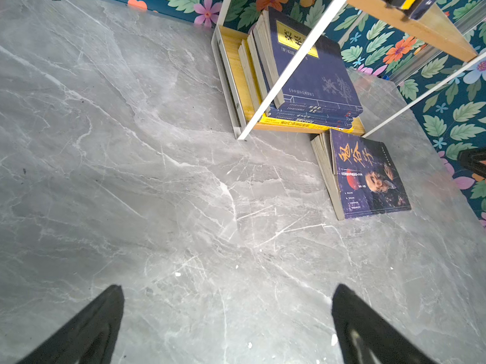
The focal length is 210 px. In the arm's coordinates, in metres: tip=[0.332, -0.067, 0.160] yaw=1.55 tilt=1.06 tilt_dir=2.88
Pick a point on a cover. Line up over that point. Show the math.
Cover: at (372, 189)
Going straight down, the gripper lands at: (170, 308)
Gap right in the image ~ 0.348 m
Gap up in the image ~ 0.177 m
Image right, in the arm's axes = (cos(yaw), sin(yaw)) = (cos(1.55), sin(1.55)) = (0.021, 1.000)
Image up, in the arm's axes = (-sin(yaw), cos(yaw)) = (-1.000, 0.021)
Move = gap right * image right + gap up * image up = 0.348 * (0.021, 1.000) + 0.177 * (-1.000, 0.021) = (-0.170, 0.352) m
New position = tip + move = (0.332, -0.067) + (-0.170, 0.352) = (0.162, 0.285) m
Distance to move = sqrt((-0.170)**2 + 0.352**2) = 0.391 m
Lined up before moving (within 0.02 m)? 0.391 >= 0.02, so no
